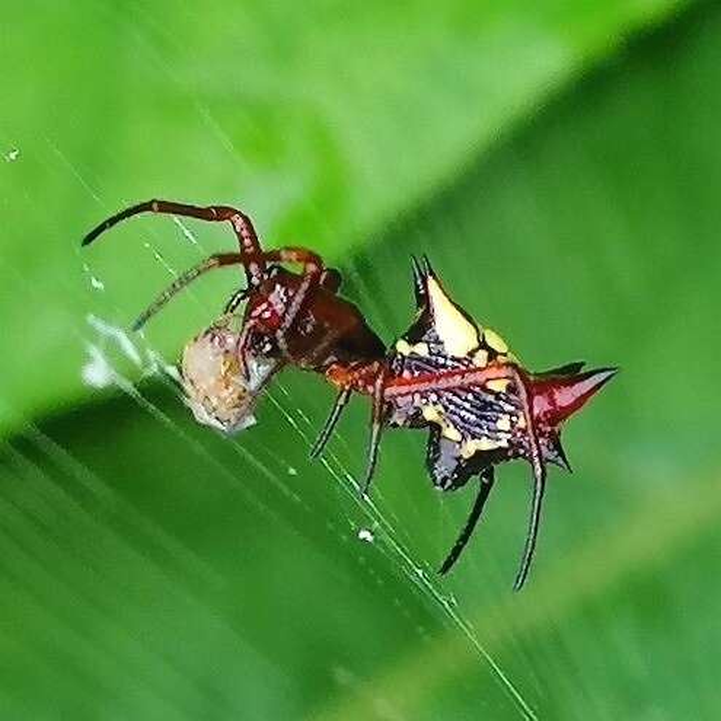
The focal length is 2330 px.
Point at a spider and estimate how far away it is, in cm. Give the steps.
Location: (359, 361)
Endpoints: (83, 243), (564, 453)
Apparent size = sqrt((564 - 83)^2 + (453 - 243)^2) = 525 px
True size ≈ 1.3 cm
Depth = focal length * true size / apparent size = 2330 * 1.3 / 525 = 5.8 cm
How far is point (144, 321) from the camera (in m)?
0.05
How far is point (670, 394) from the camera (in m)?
0.06
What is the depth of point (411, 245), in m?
0.06
